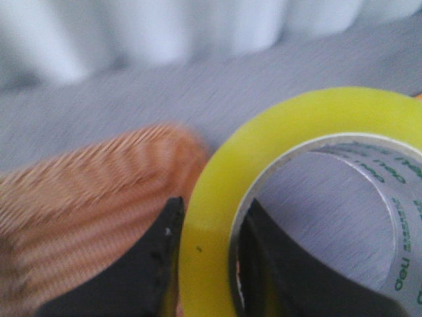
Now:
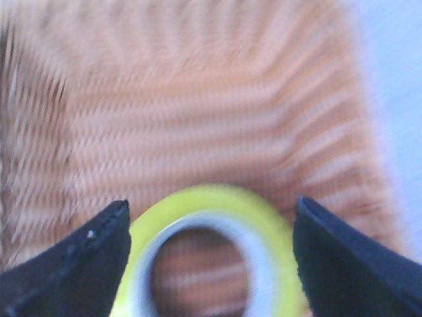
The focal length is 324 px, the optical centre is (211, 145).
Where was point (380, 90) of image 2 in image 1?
hidden
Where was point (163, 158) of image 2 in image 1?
hidden
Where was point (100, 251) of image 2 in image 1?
on the gripper
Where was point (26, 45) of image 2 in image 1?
out of view
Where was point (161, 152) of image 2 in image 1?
hidden
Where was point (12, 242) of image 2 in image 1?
out of view
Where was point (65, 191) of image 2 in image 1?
out of view
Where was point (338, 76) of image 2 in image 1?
hidden
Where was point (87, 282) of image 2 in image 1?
on the gripper
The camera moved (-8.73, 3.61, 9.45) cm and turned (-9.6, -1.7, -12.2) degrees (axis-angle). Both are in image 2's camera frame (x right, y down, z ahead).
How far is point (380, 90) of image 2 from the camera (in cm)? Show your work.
In image 1: hidden, so can't triangulate
Depth by eye ≈ 28.2 cm
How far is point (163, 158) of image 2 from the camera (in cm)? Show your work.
In image 1: hidden, so can't triangulate
Depth by eye ≈ 23.7 cm
